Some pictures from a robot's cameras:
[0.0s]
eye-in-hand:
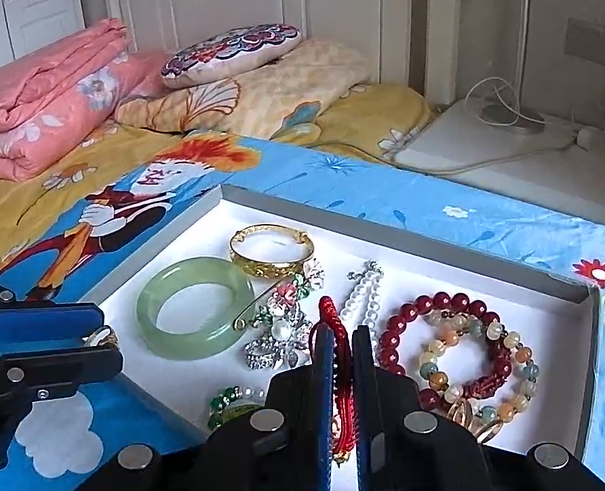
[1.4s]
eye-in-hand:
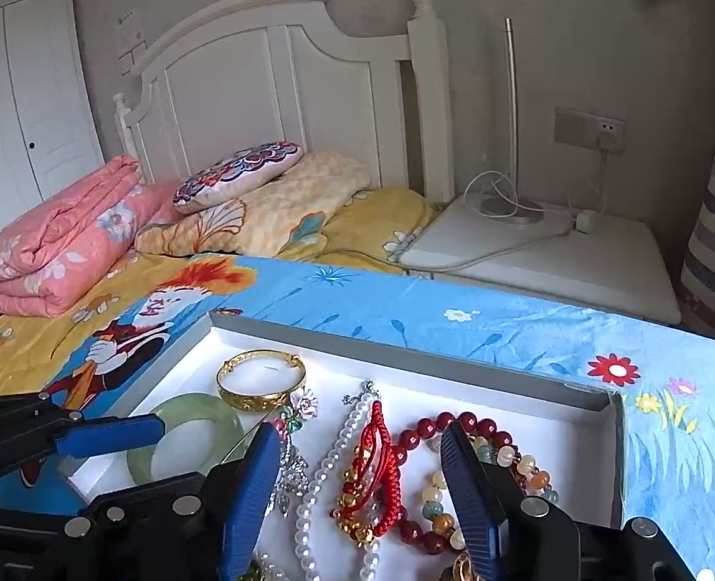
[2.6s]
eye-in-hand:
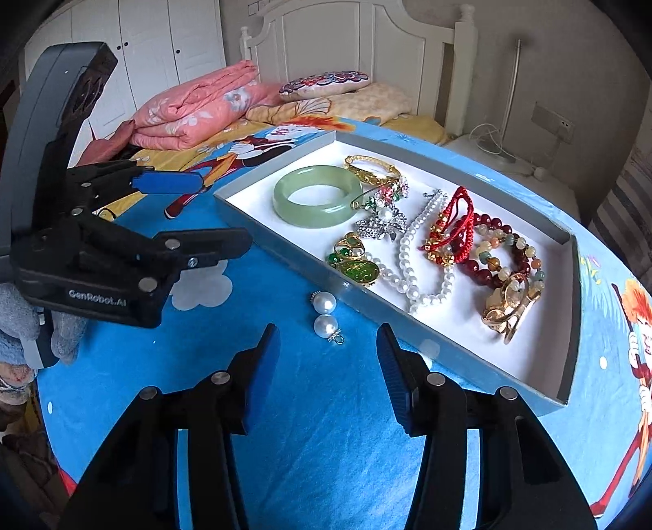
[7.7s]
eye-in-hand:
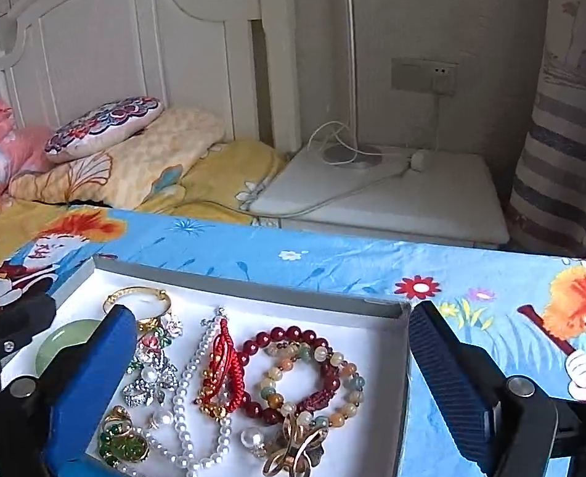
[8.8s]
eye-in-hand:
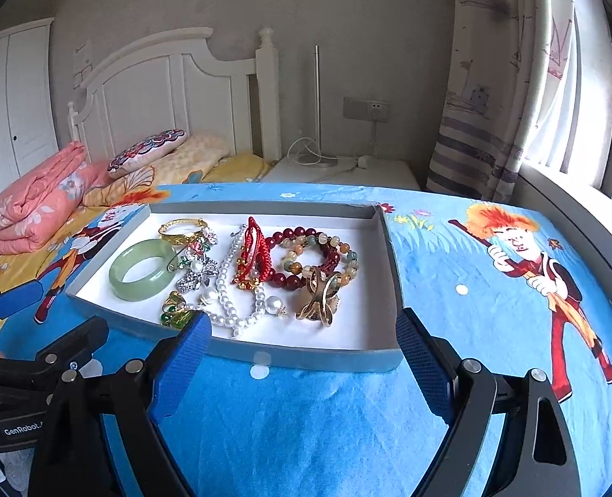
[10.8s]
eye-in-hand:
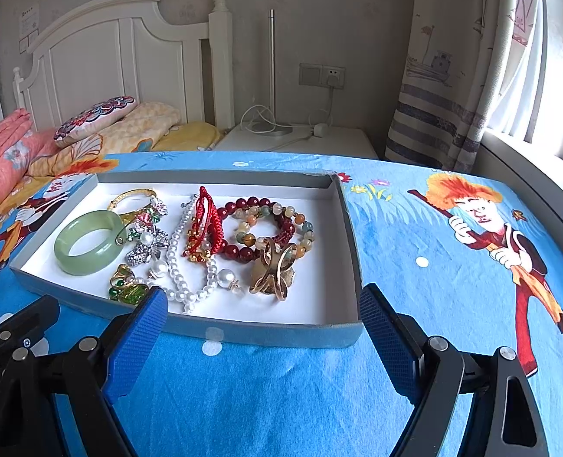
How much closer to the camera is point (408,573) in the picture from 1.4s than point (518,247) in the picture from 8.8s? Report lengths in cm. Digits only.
11.5
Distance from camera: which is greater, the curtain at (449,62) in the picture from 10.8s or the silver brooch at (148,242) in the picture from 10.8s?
curtain
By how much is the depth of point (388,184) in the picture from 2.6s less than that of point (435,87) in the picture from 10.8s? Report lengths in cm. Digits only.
36.7
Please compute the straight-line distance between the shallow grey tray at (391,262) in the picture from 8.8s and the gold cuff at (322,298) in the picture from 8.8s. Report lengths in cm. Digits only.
6.9
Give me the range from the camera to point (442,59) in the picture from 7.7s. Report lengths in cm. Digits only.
86.0
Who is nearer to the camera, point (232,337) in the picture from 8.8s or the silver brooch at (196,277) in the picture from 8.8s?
point (232,337) in the picture from 8.8s
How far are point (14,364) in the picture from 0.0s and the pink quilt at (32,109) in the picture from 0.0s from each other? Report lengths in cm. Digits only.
100.2
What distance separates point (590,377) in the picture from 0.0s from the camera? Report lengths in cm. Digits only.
16.6
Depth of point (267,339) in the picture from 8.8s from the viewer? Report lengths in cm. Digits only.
17.3
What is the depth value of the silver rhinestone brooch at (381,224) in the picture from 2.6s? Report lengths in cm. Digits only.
18.9
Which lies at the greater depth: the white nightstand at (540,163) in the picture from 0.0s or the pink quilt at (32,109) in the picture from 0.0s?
pink quilt
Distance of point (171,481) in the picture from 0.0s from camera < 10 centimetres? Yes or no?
Yes.
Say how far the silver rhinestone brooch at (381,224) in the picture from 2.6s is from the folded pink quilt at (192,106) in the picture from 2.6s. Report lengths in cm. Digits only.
100.0
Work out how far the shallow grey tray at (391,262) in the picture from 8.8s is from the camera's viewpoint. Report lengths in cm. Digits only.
19.9
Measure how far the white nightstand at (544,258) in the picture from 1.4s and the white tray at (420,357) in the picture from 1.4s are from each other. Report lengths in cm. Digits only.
53.5
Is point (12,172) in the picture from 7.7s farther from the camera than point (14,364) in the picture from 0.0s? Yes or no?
Yes.
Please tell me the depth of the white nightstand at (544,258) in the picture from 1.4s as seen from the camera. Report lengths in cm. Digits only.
64.6
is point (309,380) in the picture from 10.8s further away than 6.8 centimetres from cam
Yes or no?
Yes.
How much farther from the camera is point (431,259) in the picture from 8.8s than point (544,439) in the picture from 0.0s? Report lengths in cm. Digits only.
7.1
